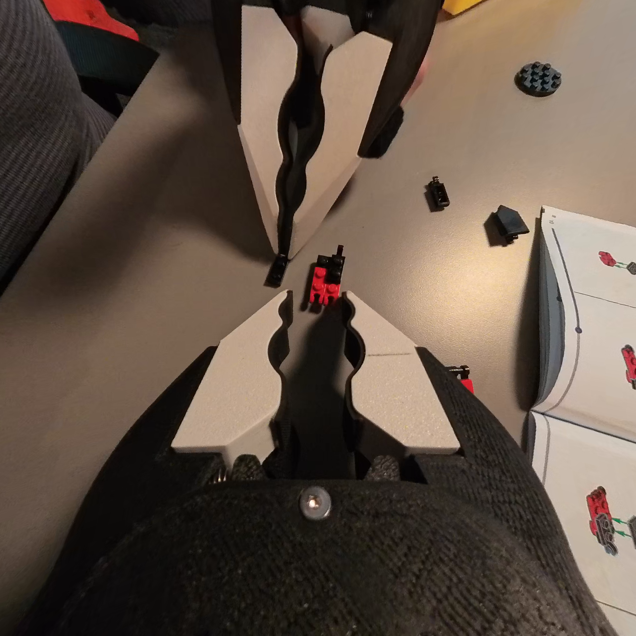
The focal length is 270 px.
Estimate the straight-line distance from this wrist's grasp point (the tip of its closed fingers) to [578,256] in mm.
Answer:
153

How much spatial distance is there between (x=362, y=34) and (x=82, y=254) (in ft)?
0.610

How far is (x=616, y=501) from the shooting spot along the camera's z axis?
4.91 inches

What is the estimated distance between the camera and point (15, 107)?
0.445 feet

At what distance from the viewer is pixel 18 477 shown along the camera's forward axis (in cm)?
12.7

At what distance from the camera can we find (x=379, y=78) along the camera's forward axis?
112 mm

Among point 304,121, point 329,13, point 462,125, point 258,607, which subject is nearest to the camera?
point 258,607

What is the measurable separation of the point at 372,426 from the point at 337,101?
132mm

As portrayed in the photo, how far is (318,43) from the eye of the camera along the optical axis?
125mm

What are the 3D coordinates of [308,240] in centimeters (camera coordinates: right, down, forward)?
(-0.6, -4.9, 16.7)

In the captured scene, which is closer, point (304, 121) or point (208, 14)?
point (304, 121)

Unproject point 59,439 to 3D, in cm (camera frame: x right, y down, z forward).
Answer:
(-12.8, 6.0, 13.2)

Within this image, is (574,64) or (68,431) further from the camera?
(574,64)

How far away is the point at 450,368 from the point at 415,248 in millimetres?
76

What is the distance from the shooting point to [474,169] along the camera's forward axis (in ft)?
0.607

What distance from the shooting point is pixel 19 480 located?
0.415 feet

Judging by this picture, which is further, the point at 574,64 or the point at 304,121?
the point at 574,64

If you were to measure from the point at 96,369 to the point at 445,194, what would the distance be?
0.751 feet

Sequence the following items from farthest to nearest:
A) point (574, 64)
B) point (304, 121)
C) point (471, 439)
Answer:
1. point (574, 64)
2. point (304, 121)
3. point (471, 439)

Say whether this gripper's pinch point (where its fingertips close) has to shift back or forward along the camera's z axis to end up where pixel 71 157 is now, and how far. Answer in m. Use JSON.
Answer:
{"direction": "forward", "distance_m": 0.019}

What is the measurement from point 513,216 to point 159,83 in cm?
27.3

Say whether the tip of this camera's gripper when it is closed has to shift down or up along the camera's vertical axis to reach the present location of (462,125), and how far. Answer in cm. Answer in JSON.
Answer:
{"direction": "up", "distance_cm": 12.8}

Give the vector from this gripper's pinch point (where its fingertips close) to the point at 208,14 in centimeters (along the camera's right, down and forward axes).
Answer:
(-9.1, -24.1, 7.0)

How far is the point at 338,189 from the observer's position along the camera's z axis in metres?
0.135

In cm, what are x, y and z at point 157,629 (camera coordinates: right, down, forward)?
(-2.2, 4.3, 3.7)

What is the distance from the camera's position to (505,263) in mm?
164

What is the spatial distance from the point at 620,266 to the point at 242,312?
219mm
